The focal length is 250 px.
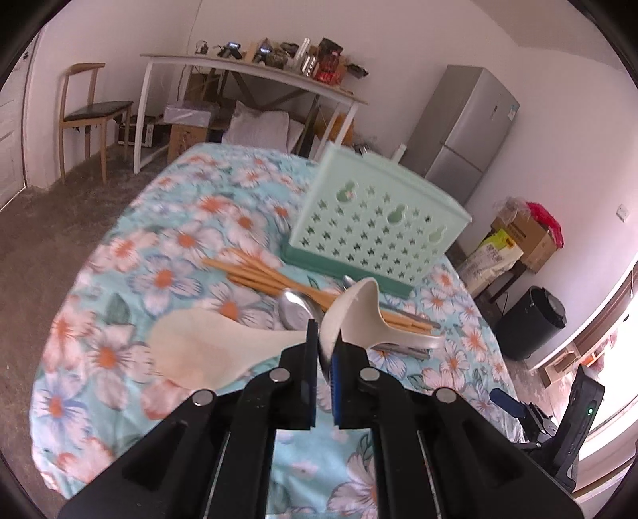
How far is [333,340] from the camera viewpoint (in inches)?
4.26

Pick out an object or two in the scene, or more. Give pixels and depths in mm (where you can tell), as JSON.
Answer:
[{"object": "white rice paddle", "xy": [207, 351], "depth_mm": 163}, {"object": "metal spoon", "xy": [295, 311], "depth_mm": 210}, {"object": "black bin", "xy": [530, 323]}, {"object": "cluttered white table", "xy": [255, 68], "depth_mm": 805}, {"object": "flowered tablecloth", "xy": [120, 280], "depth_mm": 162}, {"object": "grey fridge", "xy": [467, 132], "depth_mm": 1559}]

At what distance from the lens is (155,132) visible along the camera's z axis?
50.85 inches

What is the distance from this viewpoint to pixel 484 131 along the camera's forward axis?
5.003 feet

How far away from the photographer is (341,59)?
1.466m

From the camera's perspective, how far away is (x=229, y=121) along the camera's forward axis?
4.170 feet

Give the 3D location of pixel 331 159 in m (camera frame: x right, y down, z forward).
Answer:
(0.011, -0.096, 0.201)

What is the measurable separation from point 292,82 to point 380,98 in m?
1.429

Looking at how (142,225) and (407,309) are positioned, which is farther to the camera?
(407,309)

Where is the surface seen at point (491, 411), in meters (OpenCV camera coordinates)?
(0.223, 0.185, 0.218)

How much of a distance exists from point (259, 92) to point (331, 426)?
2.286 meters

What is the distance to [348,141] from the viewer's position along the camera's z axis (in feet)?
6.282

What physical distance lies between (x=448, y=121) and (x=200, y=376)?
2305 millimetres

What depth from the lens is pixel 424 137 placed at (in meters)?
1.900

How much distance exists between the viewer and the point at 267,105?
1.646m

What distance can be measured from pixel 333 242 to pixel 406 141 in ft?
7.993

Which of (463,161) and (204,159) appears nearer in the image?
(204,159)

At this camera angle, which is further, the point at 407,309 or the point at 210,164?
the point at 210,164
